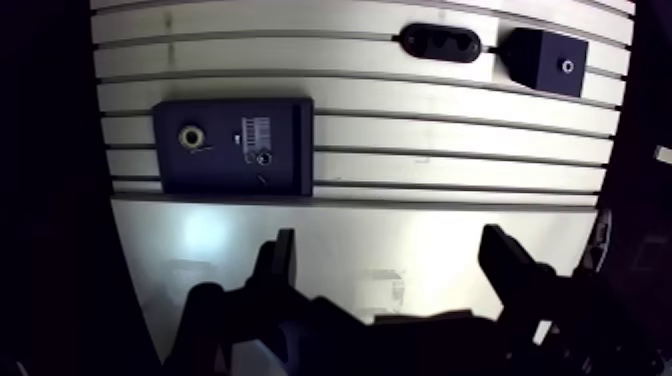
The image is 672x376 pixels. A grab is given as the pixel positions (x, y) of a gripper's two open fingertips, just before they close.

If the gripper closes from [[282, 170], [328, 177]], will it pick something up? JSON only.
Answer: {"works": true}

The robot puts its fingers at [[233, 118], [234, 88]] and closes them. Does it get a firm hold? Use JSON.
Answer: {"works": true}

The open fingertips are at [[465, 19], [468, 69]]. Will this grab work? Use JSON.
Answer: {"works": true}

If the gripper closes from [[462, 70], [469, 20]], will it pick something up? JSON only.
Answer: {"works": true}

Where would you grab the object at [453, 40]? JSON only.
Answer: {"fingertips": [[443, 17], [447, 69]]}

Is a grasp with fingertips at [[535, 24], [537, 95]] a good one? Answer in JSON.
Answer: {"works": true}

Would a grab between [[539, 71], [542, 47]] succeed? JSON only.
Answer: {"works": false, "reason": "too_narrow"}

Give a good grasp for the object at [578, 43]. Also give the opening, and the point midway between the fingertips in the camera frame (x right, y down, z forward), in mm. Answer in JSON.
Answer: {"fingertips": [[552, 27], [556, 96]], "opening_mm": 90, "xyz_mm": [294, -163, 399]}

